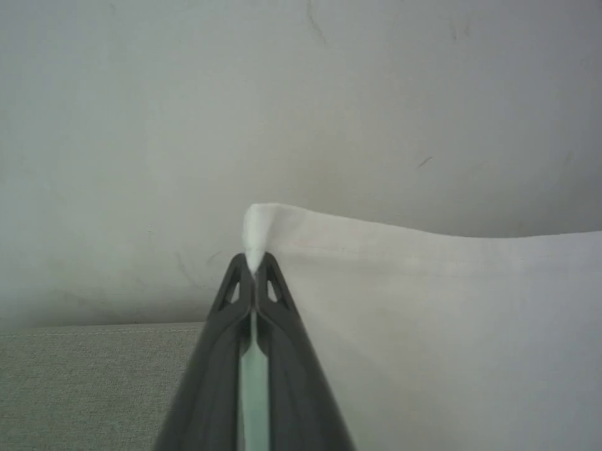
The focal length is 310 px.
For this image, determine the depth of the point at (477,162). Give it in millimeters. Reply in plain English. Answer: In camera coordinates, the point at (477,162) has a depth of 271 mm.
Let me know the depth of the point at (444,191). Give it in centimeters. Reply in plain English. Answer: Looking through the camera, the point at (444,191) is about 28.8 cm away.
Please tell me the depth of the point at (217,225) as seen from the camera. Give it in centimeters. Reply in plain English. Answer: The range from the camera to the point at (217,225) is 29.3 cm.
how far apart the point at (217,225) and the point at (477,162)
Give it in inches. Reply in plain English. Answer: In the real scene, the point at (217,225) and the point at (477,162) are separated by 9.2 in, point to point.
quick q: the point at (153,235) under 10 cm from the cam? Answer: Nope
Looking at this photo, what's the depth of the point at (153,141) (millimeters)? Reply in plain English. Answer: The estimated depth of the point at (153,141) from the camera is 223 mm.
